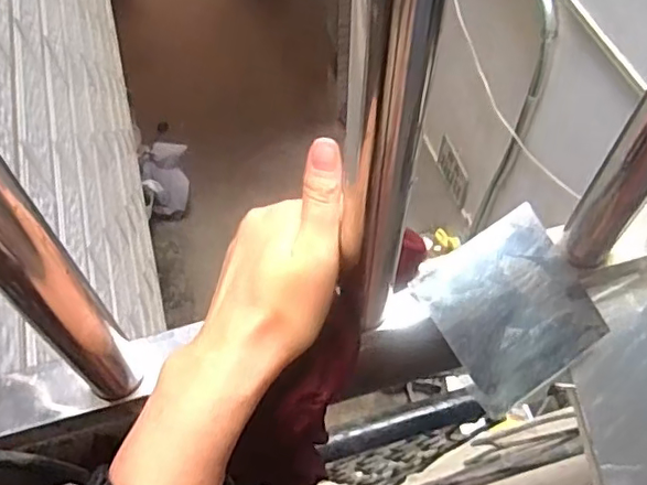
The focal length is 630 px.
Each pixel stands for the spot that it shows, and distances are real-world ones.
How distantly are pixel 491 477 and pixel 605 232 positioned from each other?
808 millimetres

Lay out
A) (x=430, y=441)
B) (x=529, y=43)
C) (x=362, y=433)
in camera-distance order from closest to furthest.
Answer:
(x=362, y=433), (x=430, y=441), (x=529, y=43)

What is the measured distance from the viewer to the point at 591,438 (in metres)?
0.409

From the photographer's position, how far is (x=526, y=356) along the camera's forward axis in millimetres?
395

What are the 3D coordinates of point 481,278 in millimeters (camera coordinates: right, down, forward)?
(98, 22, 393)

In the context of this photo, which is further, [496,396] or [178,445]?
[496,396]

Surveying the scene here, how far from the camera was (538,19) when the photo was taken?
2508mm

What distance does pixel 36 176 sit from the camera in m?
0.668

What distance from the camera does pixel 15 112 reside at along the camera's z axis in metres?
0.657

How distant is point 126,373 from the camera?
1.176ft

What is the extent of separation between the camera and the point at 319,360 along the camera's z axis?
13.83 inches

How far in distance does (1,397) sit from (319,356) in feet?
0.604

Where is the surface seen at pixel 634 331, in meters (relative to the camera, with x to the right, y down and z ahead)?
(0.209, 0.060, 0.424)

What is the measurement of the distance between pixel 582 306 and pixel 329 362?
17.0 centimetres

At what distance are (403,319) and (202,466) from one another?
15.2 centimetres

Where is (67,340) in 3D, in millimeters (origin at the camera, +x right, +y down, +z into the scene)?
(-119, 46, 294)

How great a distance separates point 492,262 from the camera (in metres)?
0.396

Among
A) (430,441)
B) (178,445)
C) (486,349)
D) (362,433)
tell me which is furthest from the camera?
(430,441)

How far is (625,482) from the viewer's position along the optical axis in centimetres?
39.9

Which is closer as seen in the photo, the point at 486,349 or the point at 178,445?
the point at 178,445

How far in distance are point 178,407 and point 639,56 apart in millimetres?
2257

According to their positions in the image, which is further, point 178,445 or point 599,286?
point 599,286

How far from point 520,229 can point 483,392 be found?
0.345 ft
